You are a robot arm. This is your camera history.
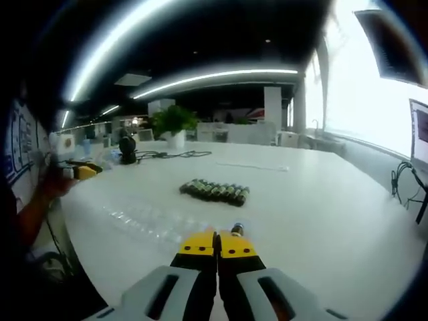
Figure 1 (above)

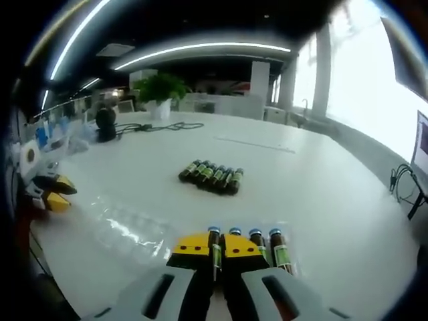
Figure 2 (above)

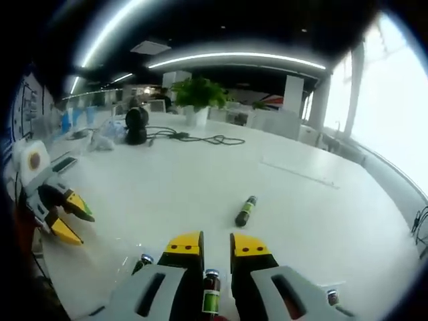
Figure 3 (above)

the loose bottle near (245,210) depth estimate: 20.8cm
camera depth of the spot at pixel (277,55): 277.0cm
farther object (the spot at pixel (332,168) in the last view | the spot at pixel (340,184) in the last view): The spot at pixel (332,168) in the last view
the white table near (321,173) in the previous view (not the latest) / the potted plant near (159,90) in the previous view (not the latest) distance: 86.3cm
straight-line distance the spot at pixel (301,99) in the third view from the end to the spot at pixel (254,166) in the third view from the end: 427.9cm
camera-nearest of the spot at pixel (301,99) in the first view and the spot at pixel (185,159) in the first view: The spot at pixel (185,159) in the first view
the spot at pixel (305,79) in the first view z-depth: 295.9cm
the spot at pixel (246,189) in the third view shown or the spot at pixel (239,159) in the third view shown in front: The spot at pixel (246,189) in the third view shown
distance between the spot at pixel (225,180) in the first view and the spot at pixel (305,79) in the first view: 427.4cm
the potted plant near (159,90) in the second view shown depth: 68.7cm
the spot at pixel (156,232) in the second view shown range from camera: 15.2cm
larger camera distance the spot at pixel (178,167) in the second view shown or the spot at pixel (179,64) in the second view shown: The spot at pixel (179,64) in the second view shown
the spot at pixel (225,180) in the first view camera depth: 42.9cm
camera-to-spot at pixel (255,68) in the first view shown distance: 341.4cm
